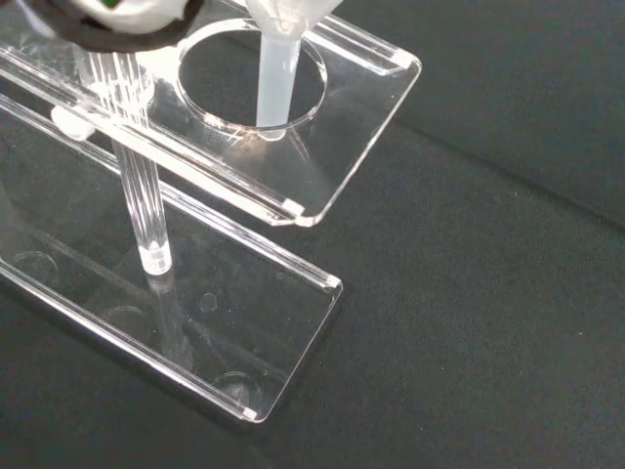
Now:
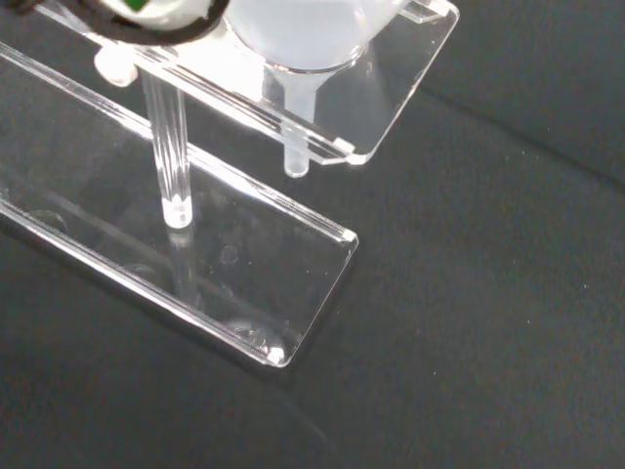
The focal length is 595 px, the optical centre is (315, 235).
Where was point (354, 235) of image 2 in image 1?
[337, 281]
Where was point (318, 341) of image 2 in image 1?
[299, 393]
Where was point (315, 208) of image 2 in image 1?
[299, 252]
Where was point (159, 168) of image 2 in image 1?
[133, 216]
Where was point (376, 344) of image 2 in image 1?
[360, 396]
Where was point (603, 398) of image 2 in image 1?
[599, 454]
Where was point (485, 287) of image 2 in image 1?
[476, 335]
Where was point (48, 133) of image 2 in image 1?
[28, 177]
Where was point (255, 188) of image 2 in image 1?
[237, 232]
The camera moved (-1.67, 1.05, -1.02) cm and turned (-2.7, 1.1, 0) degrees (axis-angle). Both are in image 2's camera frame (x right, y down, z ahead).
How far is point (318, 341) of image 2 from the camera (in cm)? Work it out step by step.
Same point in image 1: (299, 393)
Lens distortion: small
Without the rotation = (299, 393) rotated by (2.7, -1.1, 0) degrees = (288, 363)
Parallax in x = 288 - 318 = -30 px
Pixels from centre = 288 - 315 = -27 px
Depth = (focal length * move right - pixels from centre * move ahead) / parallax = (595 * (-1.67) - (-27) * (-1.02)) / (-30) = (-993.65 - 27.54) / (-30) = -1021.19 / (-30) = 34.0 cm
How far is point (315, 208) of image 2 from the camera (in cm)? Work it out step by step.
Same point in image 1: (299, 252)
Lens distortion: small
Without the rotation = (299, 252) rotated by (2.7, -1.1, 0) degrees = (288, 224)
Parallax in x = 288 - 315 = -27 px
Pixels from centre = 288 - 315 = -27 px
Depth = (focal length * move right - pixels from centre * move ahead) / parallax = (595 * (-1.67) - (-27) * (-1.02)) / (-27) = (-993.65 - 27.54) / (-27) = -1021.19 / (-27) = 37.8 cm
